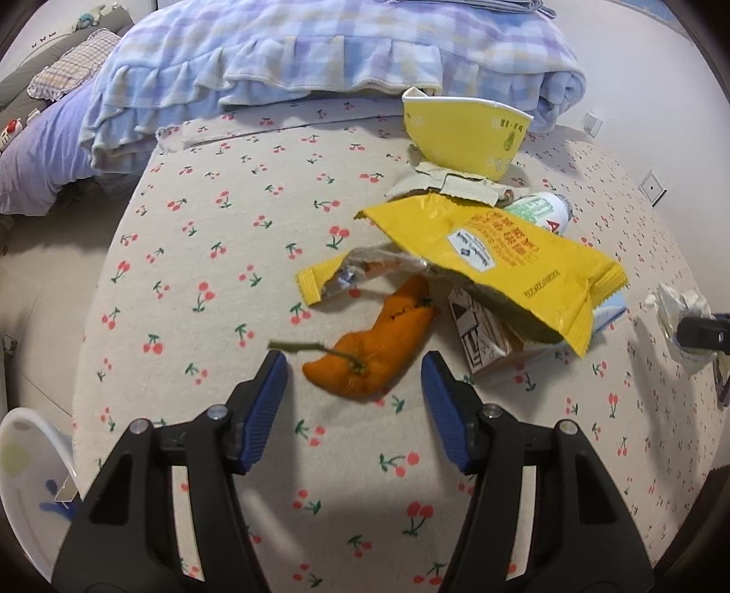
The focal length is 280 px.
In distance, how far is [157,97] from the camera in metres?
0.21

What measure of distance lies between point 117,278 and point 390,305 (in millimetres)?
177

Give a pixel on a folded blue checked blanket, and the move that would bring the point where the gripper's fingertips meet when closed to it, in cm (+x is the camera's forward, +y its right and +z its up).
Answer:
(296, 59), offset (6.4, -5.3, 24.7)

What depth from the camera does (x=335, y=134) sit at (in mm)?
233

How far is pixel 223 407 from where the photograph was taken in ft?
0.24

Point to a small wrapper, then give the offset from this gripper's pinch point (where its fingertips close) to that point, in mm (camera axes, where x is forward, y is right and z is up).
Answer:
(338,273), offset (4, -7, 41)

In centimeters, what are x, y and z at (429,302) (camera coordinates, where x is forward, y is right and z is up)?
(14.6, 4.0, -0.8)

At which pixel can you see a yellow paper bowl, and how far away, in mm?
(461, 132), 179 mm

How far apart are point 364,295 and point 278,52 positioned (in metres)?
0.24

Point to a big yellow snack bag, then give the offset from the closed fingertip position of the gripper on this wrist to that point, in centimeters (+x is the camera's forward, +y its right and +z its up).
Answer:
(502, 263), offset (-2.8, 6.1, 4.4)

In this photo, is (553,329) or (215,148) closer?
(553,329)

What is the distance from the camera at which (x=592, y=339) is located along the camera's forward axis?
0.14 m

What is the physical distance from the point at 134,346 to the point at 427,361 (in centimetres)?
15.3

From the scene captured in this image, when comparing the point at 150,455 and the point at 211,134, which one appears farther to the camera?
the point at 211,134

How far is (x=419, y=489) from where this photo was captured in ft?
0.32

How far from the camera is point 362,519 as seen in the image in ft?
0.29

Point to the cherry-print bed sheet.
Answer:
(218, 237)

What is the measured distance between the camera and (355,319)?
140mm

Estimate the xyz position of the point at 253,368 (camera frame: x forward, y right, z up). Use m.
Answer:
(0.122, -0.047, -0.038)

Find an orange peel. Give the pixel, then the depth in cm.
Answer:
(374, 346), 11.6 cm

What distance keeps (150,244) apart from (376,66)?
0.23m

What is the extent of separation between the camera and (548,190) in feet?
0.74

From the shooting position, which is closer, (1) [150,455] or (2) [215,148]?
(1) [150,455]
